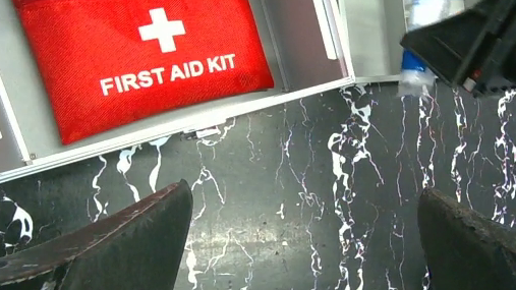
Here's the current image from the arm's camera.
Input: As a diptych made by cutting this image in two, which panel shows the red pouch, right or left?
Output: left
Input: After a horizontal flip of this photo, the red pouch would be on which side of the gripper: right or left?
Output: right
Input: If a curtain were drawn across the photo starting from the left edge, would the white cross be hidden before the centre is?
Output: yes
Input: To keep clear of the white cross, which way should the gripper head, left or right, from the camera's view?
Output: right
